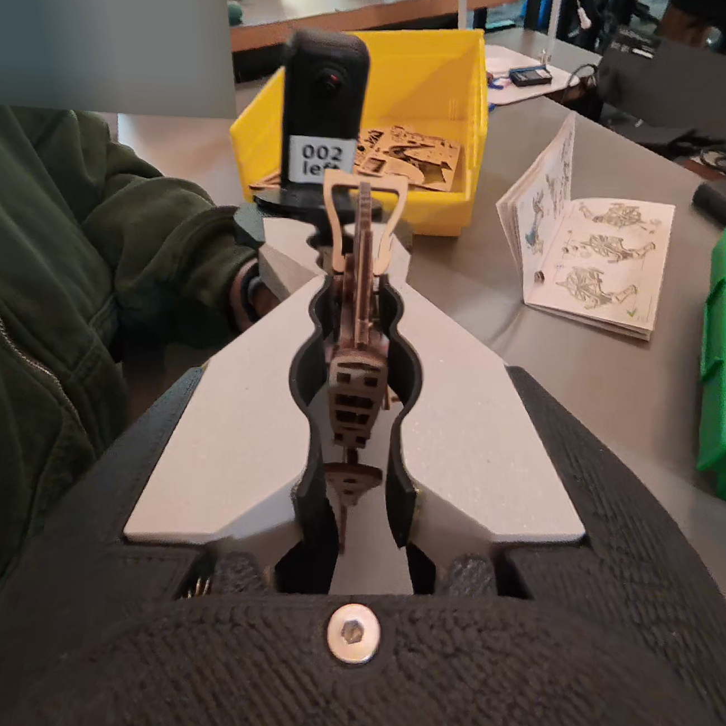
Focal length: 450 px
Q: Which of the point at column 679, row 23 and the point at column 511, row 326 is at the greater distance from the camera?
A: The point at column 679, row 23.
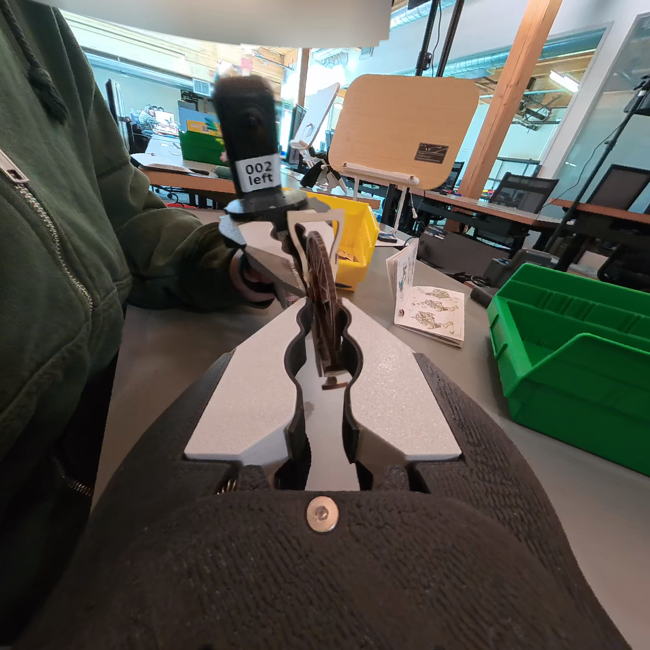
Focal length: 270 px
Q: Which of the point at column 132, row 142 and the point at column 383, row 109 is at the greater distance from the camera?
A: The point at column 132, row 142.
